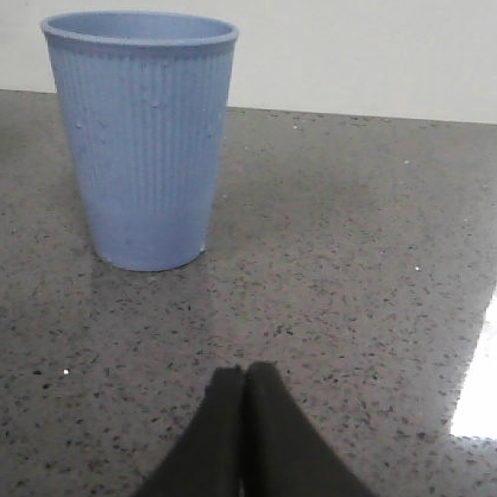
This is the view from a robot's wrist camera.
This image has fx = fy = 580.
From the wrist cam's viewpoint, getting the tool on the light blue cup means going up.
